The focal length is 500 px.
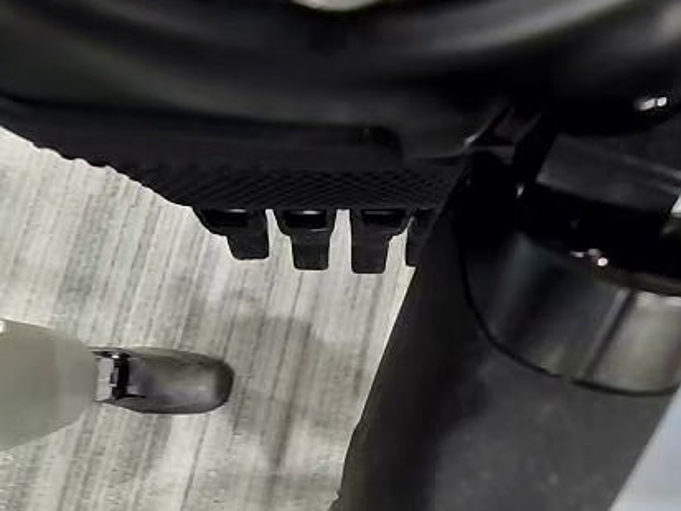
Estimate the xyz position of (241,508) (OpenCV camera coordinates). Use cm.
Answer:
(-11.4, 28.8, 54.4)

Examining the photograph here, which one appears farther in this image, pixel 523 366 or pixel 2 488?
pixel 2 488

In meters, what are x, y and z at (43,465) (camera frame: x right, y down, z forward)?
(-0.320, 0.228, 0.526)

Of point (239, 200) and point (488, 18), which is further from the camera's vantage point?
point (239, 200)

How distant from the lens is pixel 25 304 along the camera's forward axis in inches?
22.04

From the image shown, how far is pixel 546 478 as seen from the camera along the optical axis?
0.06 m

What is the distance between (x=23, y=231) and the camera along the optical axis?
0.58 m

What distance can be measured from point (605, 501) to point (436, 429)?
0.086 ft

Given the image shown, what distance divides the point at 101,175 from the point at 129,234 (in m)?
0.08

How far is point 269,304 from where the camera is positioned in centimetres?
59.8

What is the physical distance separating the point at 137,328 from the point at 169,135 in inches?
21.79

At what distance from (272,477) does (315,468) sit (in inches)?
1.98

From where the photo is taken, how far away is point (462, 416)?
0.198ft

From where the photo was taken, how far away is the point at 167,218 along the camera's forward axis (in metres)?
0.60

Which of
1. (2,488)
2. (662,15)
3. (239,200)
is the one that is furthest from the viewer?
(2,488)

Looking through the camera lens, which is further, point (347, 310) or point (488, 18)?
point (347, 310)

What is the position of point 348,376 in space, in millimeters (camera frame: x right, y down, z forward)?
(9, 149, 596)

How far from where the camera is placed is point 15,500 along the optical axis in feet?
1.70

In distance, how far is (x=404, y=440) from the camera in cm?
6.4

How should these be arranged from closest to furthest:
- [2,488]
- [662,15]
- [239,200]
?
[662,15] < [239,200] < [2,488]

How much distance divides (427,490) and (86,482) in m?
0.59

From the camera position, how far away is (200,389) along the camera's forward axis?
539 millimetres
